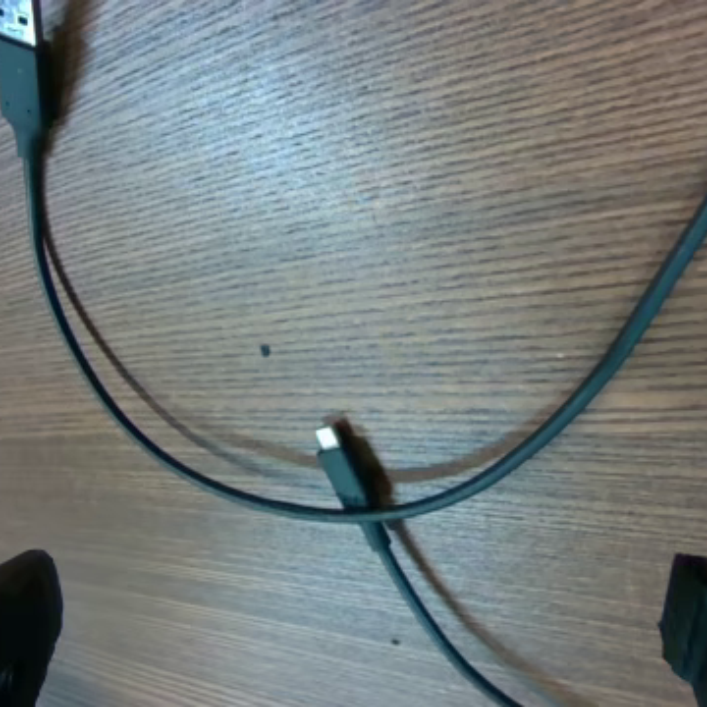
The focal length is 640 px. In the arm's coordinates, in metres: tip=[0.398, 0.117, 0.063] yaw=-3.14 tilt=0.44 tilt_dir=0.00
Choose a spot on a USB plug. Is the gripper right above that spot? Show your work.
USB plug: at (16, 40)
Where the gripper would land: (502, 380)
Gap right in the image ≈ -0.134 m
Gap up in the image ≈ 0.077 m
Image right, in the arm's axes = (cos(yaw), sin(yaw)) = (cos(-3.14), sin(-3.14)) = (-1.000, -0.002)
Image up, in the arm's axes = (-sin(yaw), cos(yaw)) = (0.002, -1.000)
Move = gap right × image right + gap up × image up = -0.134 × (-1.000, -0.002) + 0.077 × (0.002, -1.000) = (0.134, -0.077) m
New position = tip + move = (0.398, 0.117) + (0.134, -0.077) = (0.532, 0.040) m
Length of the move = √(0.134² + (-0.077)²) = 0.155 m
Lined up (within 0.02 m)? 0.155 ≥ 0.02, so no
